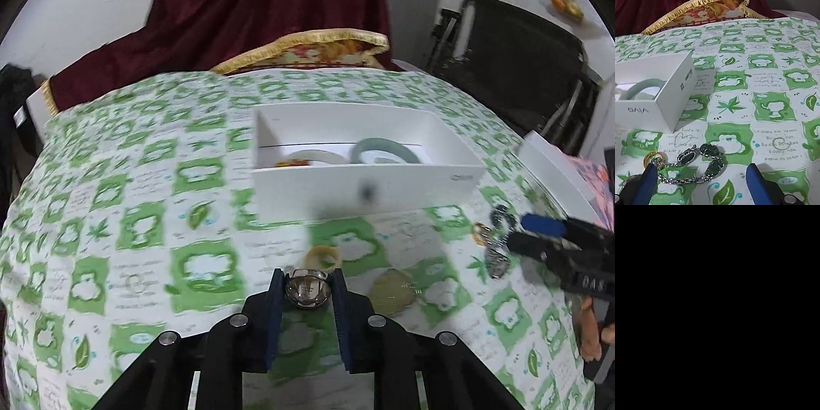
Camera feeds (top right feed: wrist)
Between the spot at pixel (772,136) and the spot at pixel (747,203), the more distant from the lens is the spot at pixel (772,136).
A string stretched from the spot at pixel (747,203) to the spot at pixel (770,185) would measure 3 cm.
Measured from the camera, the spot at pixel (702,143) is 15 cm away.
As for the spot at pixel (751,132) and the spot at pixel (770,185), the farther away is the spot at pixel (751,132).
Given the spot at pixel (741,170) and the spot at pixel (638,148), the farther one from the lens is the spot at pixel (638,148).
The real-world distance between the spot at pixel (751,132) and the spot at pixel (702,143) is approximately 5 cm.
